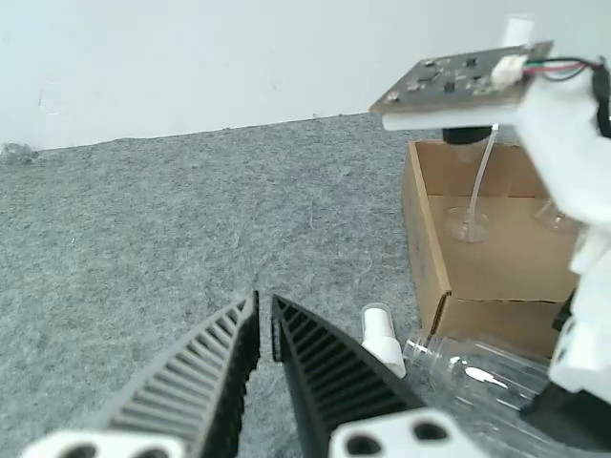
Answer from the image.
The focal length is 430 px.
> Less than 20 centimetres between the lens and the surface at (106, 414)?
Yes.
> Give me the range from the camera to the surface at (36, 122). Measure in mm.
403 millimetres from the camera.
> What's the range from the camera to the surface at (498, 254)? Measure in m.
Maybe 0.274 metres.
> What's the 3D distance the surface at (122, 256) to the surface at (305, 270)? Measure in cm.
Roughly 12.6 centimetres.
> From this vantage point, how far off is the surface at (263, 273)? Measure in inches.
Approximately 10.8 inches.
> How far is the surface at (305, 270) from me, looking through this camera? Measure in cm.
Approximately 27.4 centimetres.
